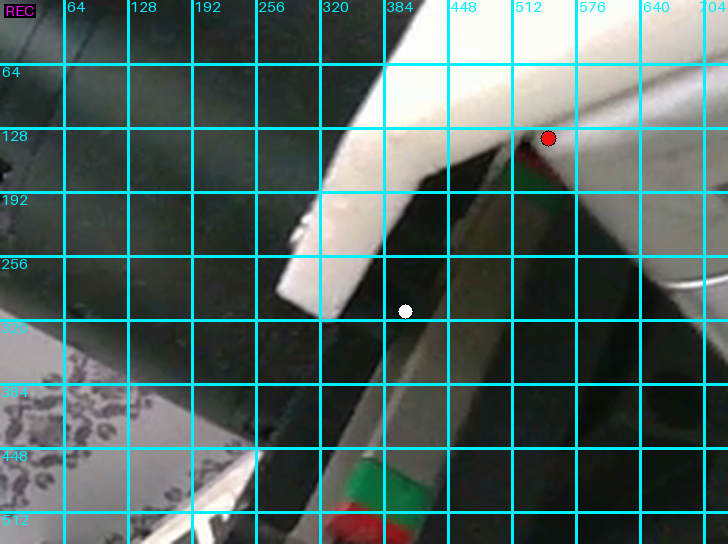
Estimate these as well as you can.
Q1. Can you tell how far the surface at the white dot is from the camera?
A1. 10.0 centimetres

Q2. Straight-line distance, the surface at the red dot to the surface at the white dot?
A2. 3.5 centimetres

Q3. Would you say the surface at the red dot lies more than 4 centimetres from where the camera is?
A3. yes

